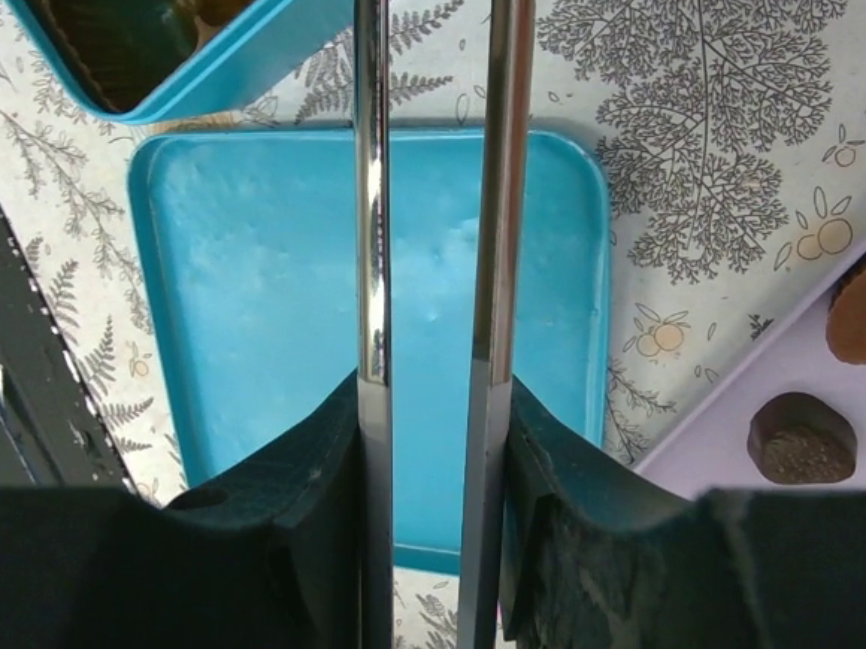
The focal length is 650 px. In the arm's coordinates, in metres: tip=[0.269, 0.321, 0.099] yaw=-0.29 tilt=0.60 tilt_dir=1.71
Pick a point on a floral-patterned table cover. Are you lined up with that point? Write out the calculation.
Floral-patterned table cover: pixel (772, 66)
Spot straight below the gripper: (506, 268)
Error right in the image ≈ 0.078 m
Error up in the image ≈ 0.068 m
Image right, in the arm's axes = (cos(yaw), sin(yaw)) = (cos(-0.29), sin(-0.29)) = (0.958, -0.286)
Image up, in the arm's axes = (-sin(yaw), cos(yaw)) = (0.286, 0.958)
Move = error right × image right + error up × image up = 0.078 × (0.958, -0.286) + 0.068 × (0.286, 0.958) = (0.094, 0.043) m
Goal = tip + move = (0.269, 0.321) + (0.094, 0.043) = (0.363, 0.364) m
Length of the move = √(0.094² + 0.043²) = 0.103 m
Lined up (within 0.02 m)? 0.103 ≥ 0.02, so no
